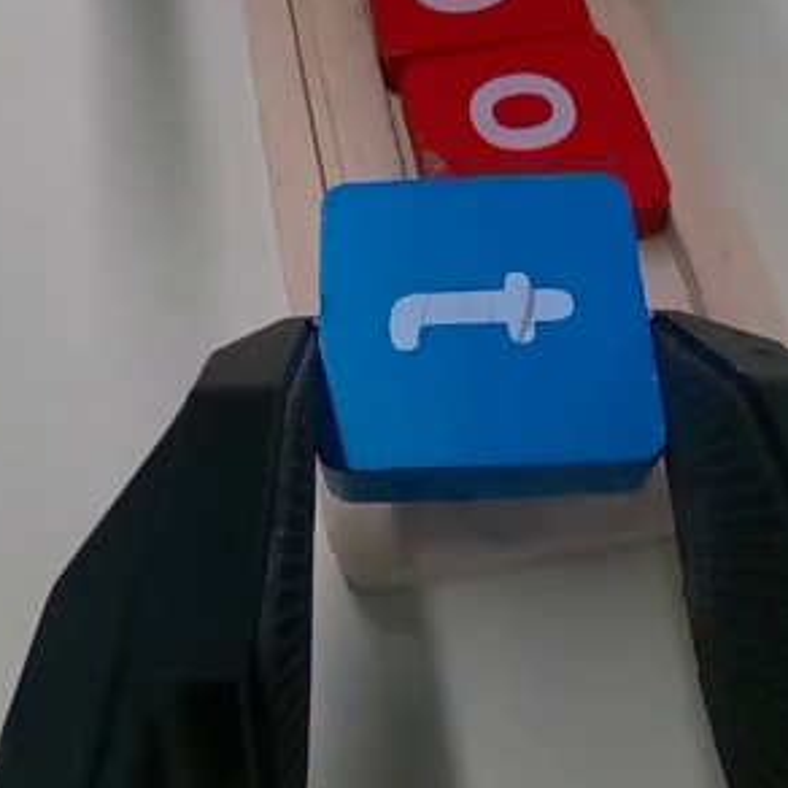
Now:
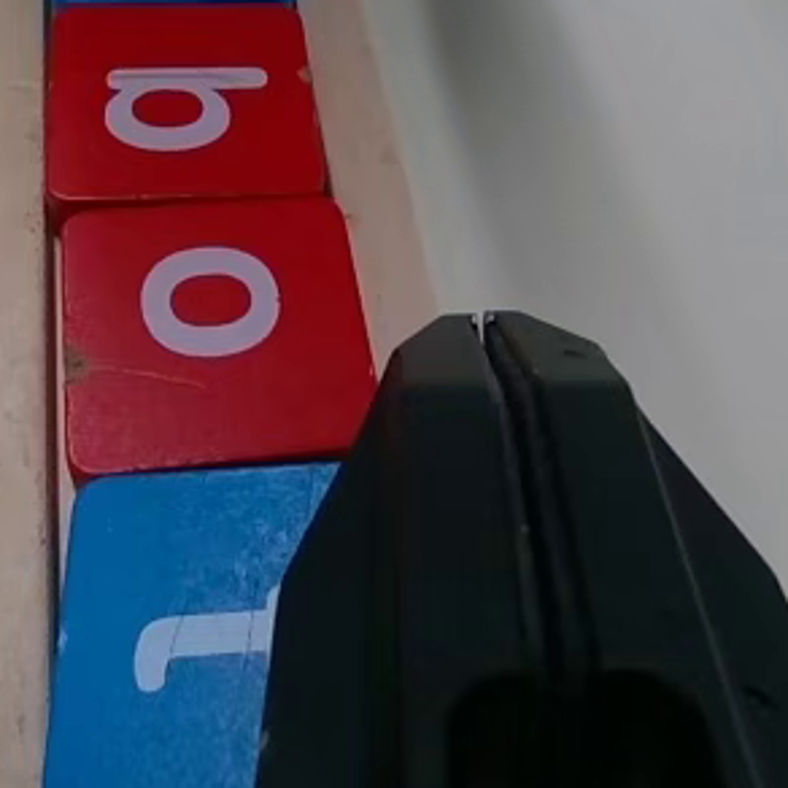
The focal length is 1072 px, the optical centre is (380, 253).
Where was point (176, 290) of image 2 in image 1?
[495, 107]
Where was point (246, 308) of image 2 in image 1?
[550, 114]
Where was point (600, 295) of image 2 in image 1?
out of view
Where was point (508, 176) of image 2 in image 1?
[730, 13]
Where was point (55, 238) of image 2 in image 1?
[391, 86]
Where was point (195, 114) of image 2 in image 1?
out of view
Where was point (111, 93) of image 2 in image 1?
out of view
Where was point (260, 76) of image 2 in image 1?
out of view
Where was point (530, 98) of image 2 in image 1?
out of view
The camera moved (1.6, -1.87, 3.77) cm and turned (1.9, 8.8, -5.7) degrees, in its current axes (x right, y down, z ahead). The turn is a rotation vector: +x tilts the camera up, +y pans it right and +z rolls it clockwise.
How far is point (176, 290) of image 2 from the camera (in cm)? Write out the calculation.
Same point in image 1: (495, 107)
Lens distortion: small
With the camera's turn undone = (495, 107) rotated by (-1.9, -8.8, 5.7) degrees = (342, 148)
Disparity in x = 342 - 176 = 166 px
Pixels from centre = 342 - 380 = -38 px
Depth = (focal length * move right - pixels from centre * move ahead) / disparity = (1072 * 1.6 - (-38) * 3.77) / 166 = (1715.2 - (-143.26)) / 166 = 1858.46 / 166 = 11.2 cm
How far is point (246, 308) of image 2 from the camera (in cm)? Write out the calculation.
Same point in image 1: (550, 114)
Lens distortion: small
With the camera's turn undone = (550, 114) rotated by (-1.9, -8.8, 5.7) degrees = (395, 161)
Disparity in x = 395 - 246 = 149 px
Pixels from centre = 395 - 380 = 15 px
Depth = (focal length * move right - pixels from centre * move ahead) / disparity = (1072 * 1.6 - 15 * 3.77) / 149 = (1715.2 - 56.55) / 149 = 1658.65 / 149 = 11.1 cm
